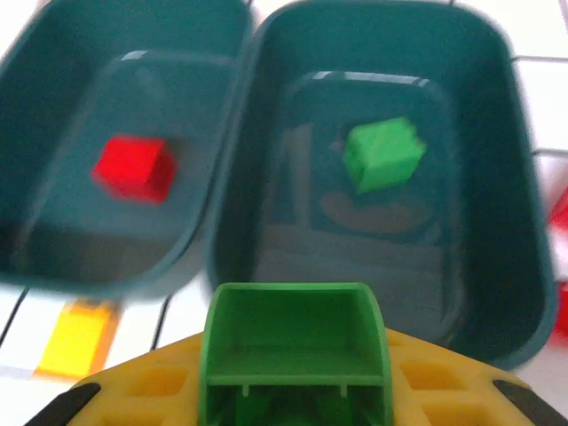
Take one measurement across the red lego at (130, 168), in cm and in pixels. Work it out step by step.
Actual span ≈ 5.2 cm
Endpoints: (96, 164), (174, 173)
Apparent span = sqrt((174 - 96)^2 + (173 - 164)^2) = 79 px
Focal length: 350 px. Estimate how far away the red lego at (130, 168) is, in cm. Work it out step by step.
Distance from the camera = focal length * actual span / apparent span = 350 * 5.2 / 79 = 23.0 cm
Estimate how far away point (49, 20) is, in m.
0.260
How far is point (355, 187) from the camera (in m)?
0.252
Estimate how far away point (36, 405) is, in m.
0.204
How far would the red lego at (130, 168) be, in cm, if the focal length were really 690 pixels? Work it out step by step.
Distance from the camera = focal length * actual span / apparent span = 690 * 5.2 / 79 = 45.4 cm
